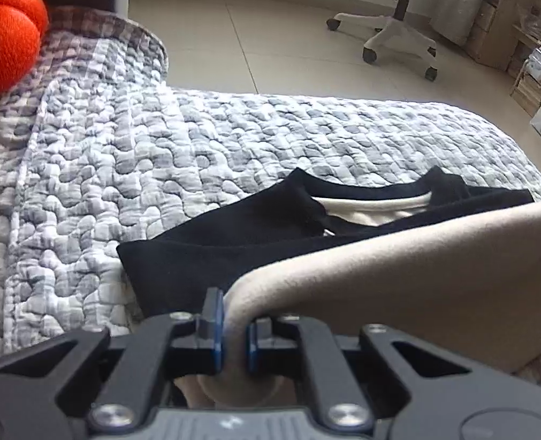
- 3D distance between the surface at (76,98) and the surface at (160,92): 9 cm.
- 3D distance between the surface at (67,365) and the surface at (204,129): 31 cm.
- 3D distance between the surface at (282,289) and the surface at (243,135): 26 cm.
